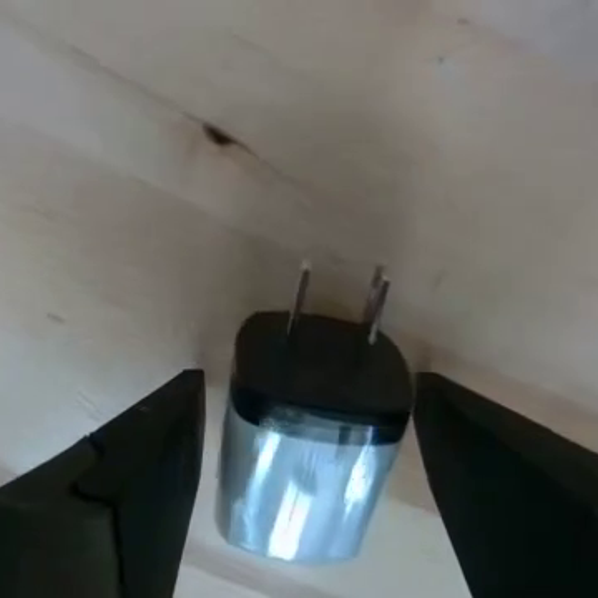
Work out how far the white plug adapter at (x=313, y=436) is from the camera's viewpoint.
(1) 23 centimeters
(2) 14 centimeters
(3) 9 centimeters
(4) 37 centimeters
3
